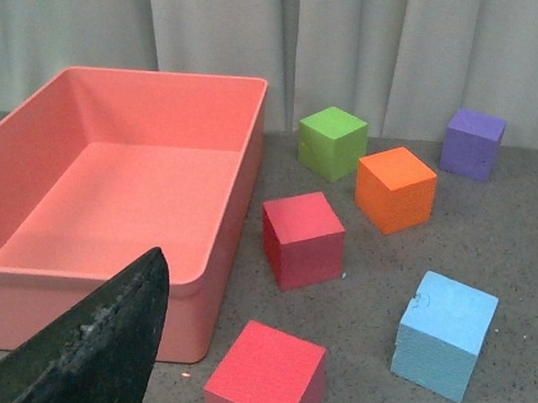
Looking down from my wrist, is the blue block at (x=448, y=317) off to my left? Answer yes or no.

No.

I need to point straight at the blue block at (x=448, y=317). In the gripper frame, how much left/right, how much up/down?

Right 7.7 cm, then down 20.9 cm.

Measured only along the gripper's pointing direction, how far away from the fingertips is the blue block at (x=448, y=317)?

19.0 cm.

